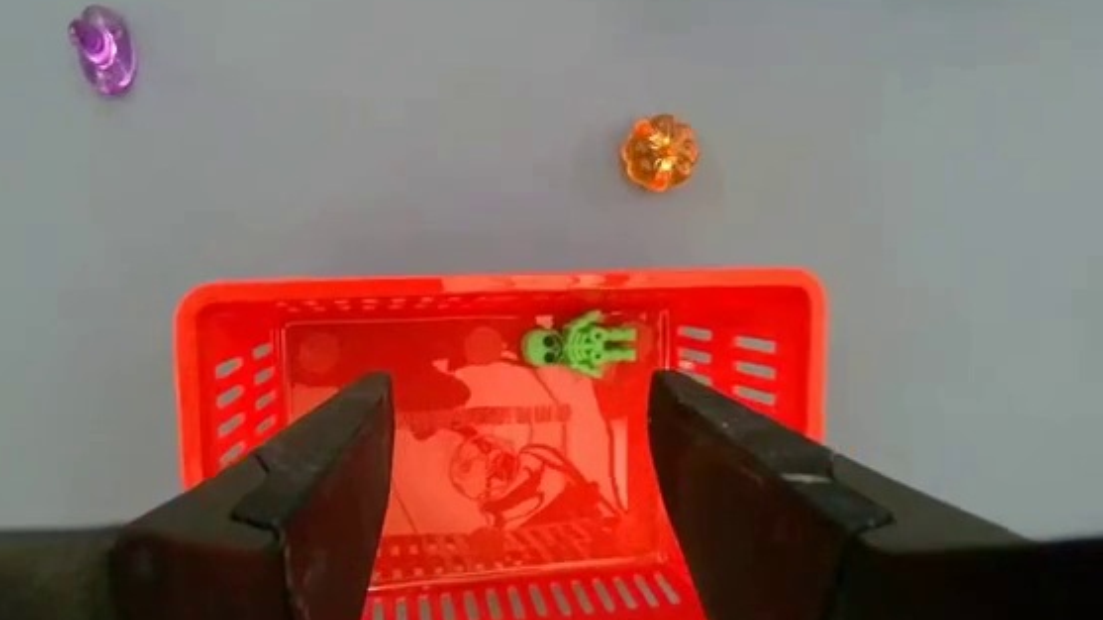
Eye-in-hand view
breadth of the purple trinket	1.5 centimeters
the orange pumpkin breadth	2.4 centimeters
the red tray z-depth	20.4 centimeters
